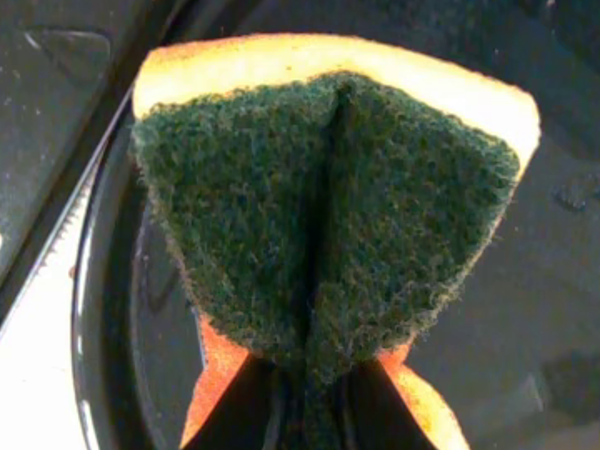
Quick one: is the sponge @ [332, 149] under 100 mm wide? Answer yes or no.
yes
Estimate the camera's range to the sponge @ [332, 149]. (Unit: mm)
It's about 73 mm away.
